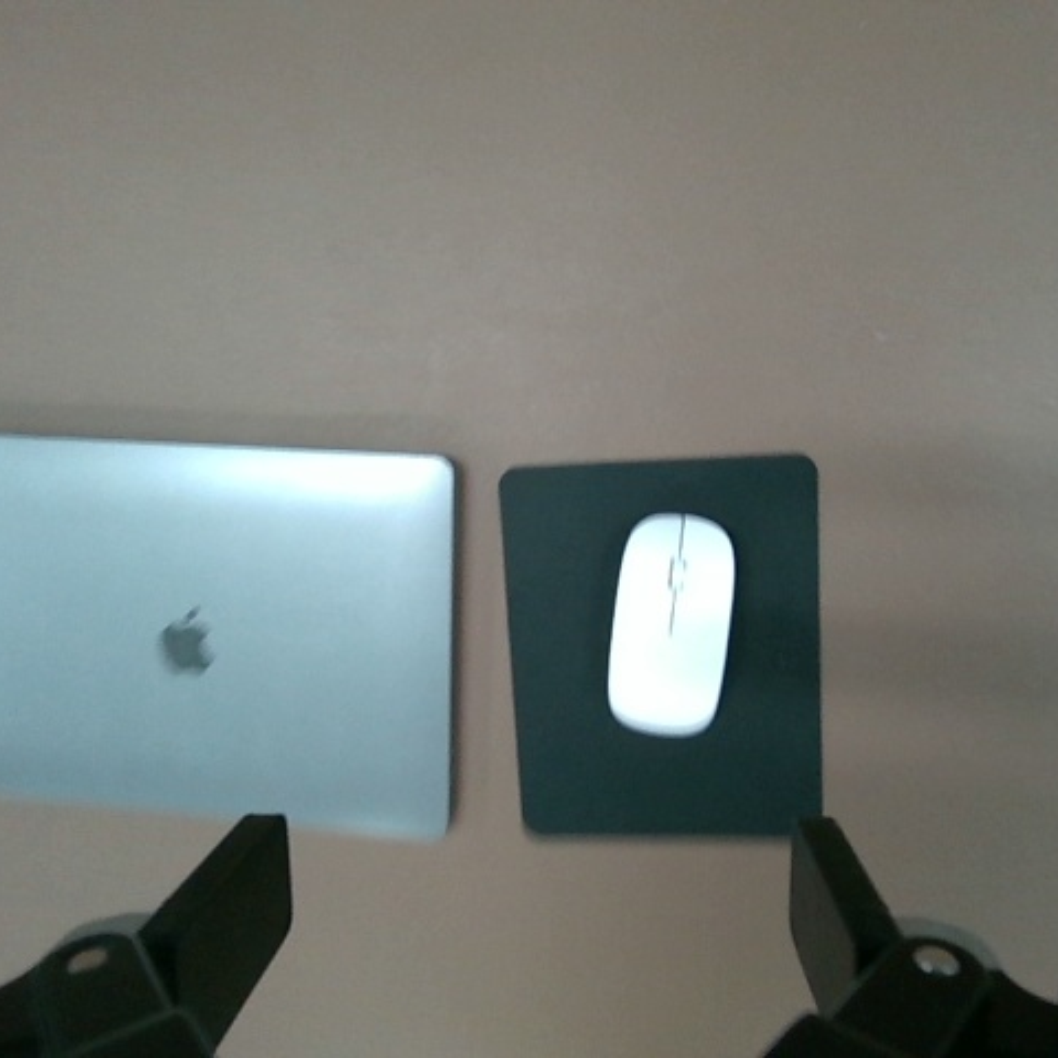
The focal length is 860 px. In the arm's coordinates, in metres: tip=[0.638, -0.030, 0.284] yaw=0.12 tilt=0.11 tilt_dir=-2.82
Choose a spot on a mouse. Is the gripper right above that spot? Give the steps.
Mouse: at (671, 618)
Where the gripper would land: (630, 600)
Offset right in the image ≈ 0.020 m
Offset up in the image ≈ -0.009 m
Image right, in the arm's axes = (cos(yaw), sin(yaw)) = (cos(0.12), sin(0.12)) = (0.993, 0.120)
Image up, in the arm's axes = (-sin(yaw), cos(yaw)) = (-0.120, 0.993)
Move = offset right × image right + offset up × image up = 0.020 × (0.993, 0.120) + (-0.009) × (-0.120, 0.993) = (0.021, -0.007) m
Target = tip + move = (0.638, -0.030) + (0.021, -0.007) = (0.659, -0.037) m
Length of the move = √(0.021² + (-0.007)²) = 0.022 m
Lined up (within 0.02 m)? 0.022 ≥ 0.02, so no
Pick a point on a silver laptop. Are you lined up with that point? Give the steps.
Silver laptop: at (206, 629)
Where the gripper would land: (630, 600)
Offset right in the image ≈ -0.235 m
Offset up in the image ≈ -0.017 m
Image right, in the arm's axes = (cos(yaw), sin(yaw)) = (cos(0.12), sin(0.12)) = (0.993, 0.120)
Image up, in the arm's axes = (-sin(yaw), cos(yaw)) = (-0.120, 0.993)
Move = offset right × image right + offset up × image up = -0.235 × (0.993, 0.120) + (-0.017) × (-0.120, 0.993) = (-0.231, -0.045) m
Target = tip + move = (0.638, -0.030) + (-0.231, -0.045) = (0.407, -0.075) m
Length of the move = √((-0.231)² + (-0.045)²) = 0.235 m
Lined up (within 0.02 m)? 0.235 ≥ 0.02, so no
